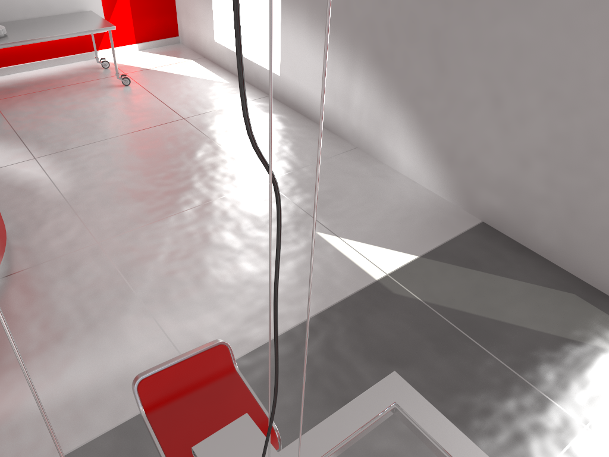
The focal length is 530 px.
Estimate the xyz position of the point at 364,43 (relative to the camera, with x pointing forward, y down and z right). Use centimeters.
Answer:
(465, -163, 53)

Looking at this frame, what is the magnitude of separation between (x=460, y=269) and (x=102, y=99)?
4.32 m

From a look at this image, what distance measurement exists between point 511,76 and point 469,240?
4.05 feet

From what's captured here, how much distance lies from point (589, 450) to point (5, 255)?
151 inches

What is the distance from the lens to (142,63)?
6779 millimetres

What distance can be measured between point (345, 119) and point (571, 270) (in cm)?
249

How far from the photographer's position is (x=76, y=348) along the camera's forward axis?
310cm

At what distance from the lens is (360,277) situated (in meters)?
3.69

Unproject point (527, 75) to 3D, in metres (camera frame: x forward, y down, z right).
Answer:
(3.56, -1.03, 1.51)

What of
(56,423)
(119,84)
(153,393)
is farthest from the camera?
(119,84)

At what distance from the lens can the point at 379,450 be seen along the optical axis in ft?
5.22

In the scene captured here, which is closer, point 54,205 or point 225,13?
point 54,205

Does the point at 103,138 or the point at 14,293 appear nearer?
the point at 14,293

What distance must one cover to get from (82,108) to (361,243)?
3.55 meters

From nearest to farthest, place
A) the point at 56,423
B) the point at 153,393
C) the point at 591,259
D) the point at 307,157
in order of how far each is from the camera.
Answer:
the point at 153,393, the point at 56,423, the point at 591,259, the point at 307,157

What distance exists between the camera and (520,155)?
3.82 metres

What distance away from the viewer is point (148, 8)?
22.8 feet

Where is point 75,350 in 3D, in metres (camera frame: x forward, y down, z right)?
(3.08, 0.71, -1.34)

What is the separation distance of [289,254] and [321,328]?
75cm

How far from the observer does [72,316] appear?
329 centimetres

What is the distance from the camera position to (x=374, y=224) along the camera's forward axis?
13.8 ft

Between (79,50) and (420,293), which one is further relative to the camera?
(79,50)

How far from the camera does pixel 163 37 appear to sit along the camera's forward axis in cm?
729
